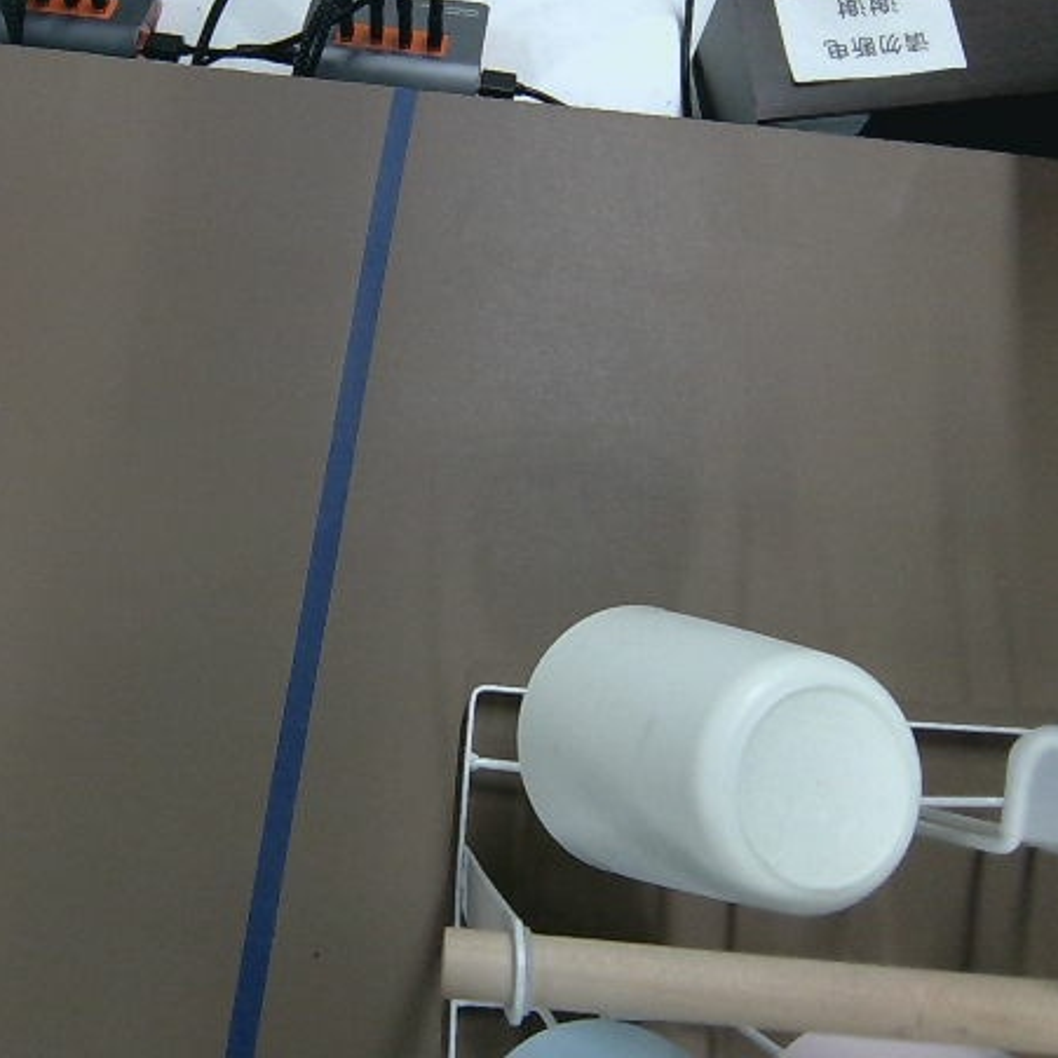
Query: How long is the white cup at (707, 758) at its longest point? Use a full sentence.
Result: The actual length of the white cup at (707, 758) is close to 9.5 centimeters.
Query: How wide is the white cup at (707, 758) from the gripper's point of view? Use a full sentence.
Result: The real width of the white cup at (707, 758) is roughly 6.0 centimeters.
Query: Range to the white cup at (707, 758)? Use a full sentence.
Result: In camera coordinates, the white cup at (707, 758) has a depth of 23.6 centimeters.
Query: Kindly provide the distance between the white cup at (707, 758) and the pale wooden dowel at (597, 977). Use a full sentence.
Result: The 3D distance between the white cup at (707, 758) and the pale wooden dowel at (597, 977) comes to 5.3 centimeters.
